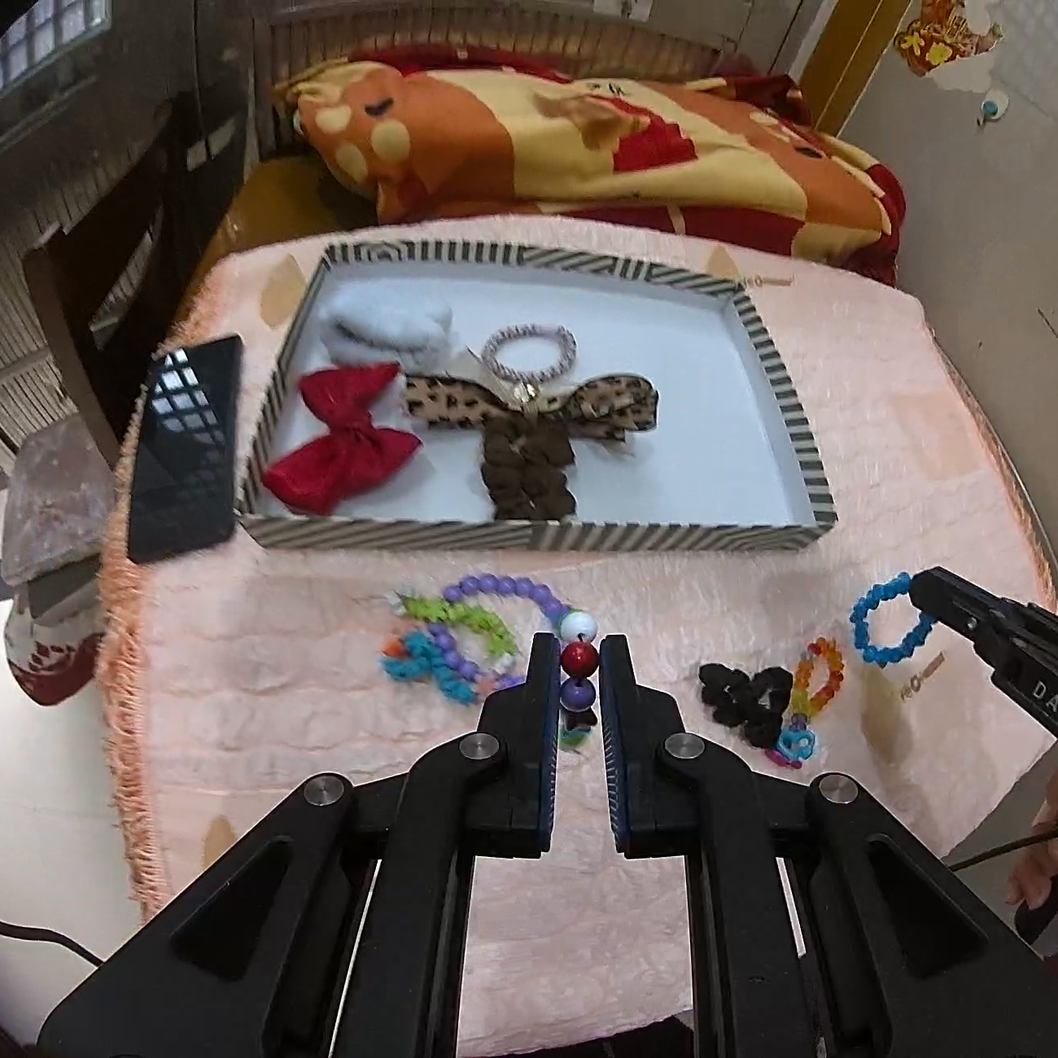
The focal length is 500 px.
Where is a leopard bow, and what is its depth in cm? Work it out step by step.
Pixel: (611, 405)
Opposite edges: (405, 407), (656, 407)
Apparent size = 656 - 405 = 251 px
Physical size ≈ 13.5 cm
Distance from the camera = focal length · physical size / apparent size = 500 · 13.5 / 251 = 26.9 cm
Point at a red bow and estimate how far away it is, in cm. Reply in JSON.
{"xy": [358, 456], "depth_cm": 23.9}
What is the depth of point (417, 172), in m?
0.297
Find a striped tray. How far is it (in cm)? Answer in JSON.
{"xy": [783, 427], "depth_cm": 31.8}
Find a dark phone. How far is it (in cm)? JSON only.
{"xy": [181, 490], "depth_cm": 22.0}
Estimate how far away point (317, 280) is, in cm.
27.7
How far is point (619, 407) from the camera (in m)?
0.272
